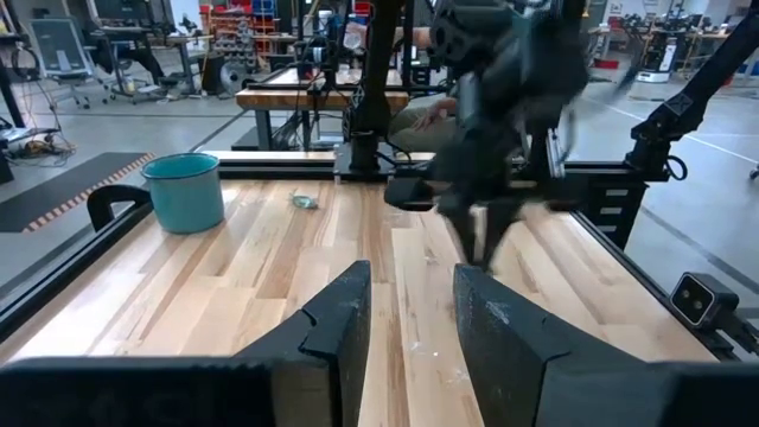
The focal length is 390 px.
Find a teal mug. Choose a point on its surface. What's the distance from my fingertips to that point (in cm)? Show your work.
Where the fingertips would meet: at (417, 284), depth ≈ 11.0 cm
Teal mug: at (170, 185), depth ≈ 54.7 cm
Ahead = object depth - fingertip depth = 54.7 - 11.0 = 43.7 cm
Right of the fingertips ≈ -31.4 cm
Down from the fingertips ≈ -6.4 cm
Distance = √(ahead² + right² + down²) = √(43.7² + (-31.4)² + (-6.4)²) = 54.2 cm
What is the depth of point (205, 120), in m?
4.606
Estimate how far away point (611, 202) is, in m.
0.803
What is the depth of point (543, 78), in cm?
29.3
